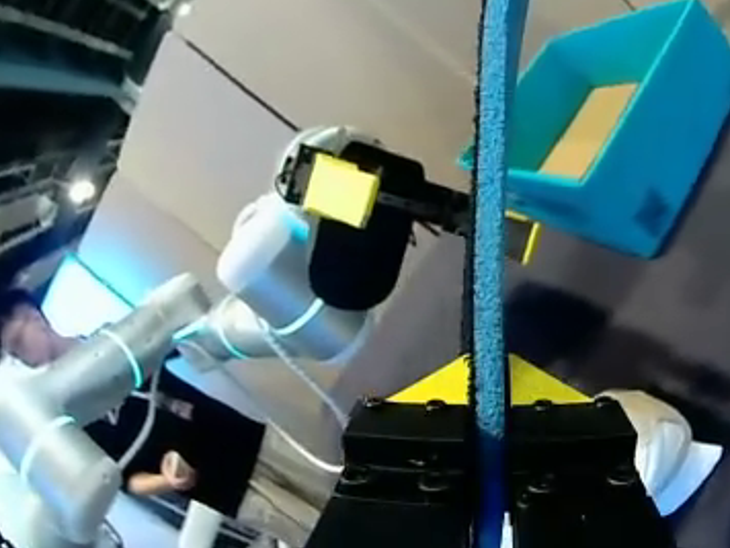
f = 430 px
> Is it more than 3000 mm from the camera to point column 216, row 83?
No
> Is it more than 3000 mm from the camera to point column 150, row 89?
No
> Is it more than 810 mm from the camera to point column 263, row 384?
Yes
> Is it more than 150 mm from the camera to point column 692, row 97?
Yes
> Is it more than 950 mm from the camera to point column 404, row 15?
Yes
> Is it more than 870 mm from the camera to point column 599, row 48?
No
